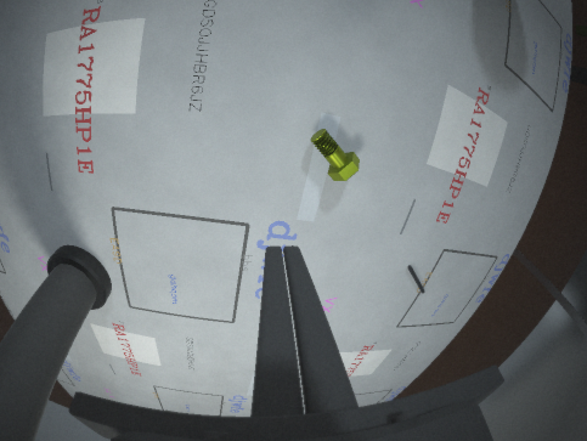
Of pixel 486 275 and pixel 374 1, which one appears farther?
pixel 486 275

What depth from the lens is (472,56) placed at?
0.186 meters

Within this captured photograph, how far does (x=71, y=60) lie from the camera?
0.450ft

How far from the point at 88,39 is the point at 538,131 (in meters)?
0.514

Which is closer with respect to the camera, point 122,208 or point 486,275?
point 122,208

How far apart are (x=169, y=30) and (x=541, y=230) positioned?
276.4 cm

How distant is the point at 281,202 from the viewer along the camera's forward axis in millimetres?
235

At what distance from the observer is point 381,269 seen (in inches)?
11.48

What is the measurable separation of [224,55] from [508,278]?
2713 mm

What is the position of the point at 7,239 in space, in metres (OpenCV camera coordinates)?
(-0.378, 0.022, 0.197)

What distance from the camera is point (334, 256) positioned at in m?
0.273

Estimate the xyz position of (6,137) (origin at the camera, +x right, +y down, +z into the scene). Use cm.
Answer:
(-29.9, -9.5, 14.6)

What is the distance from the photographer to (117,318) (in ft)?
0.921

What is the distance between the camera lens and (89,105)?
0.162 m

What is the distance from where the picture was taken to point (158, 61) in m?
0.160

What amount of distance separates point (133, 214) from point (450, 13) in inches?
14.37

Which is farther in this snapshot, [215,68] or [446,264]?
[446,264]
